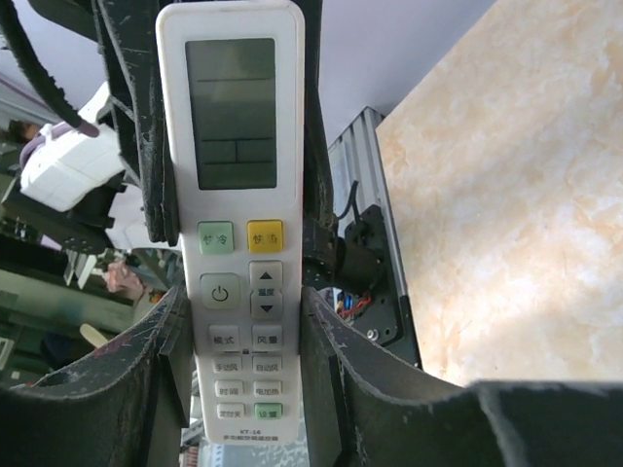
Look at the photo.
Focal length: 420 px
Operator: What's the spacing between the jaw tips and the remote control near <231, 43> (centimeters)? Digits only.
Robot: 8.2
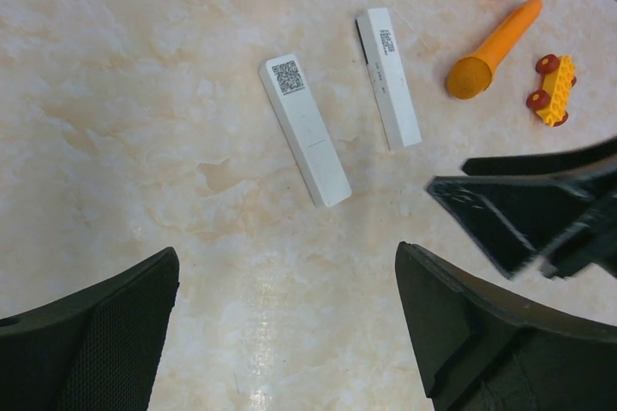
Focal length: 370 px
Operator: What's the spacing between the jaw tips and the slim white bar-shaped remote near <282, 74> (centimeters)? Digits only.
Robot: 24.6
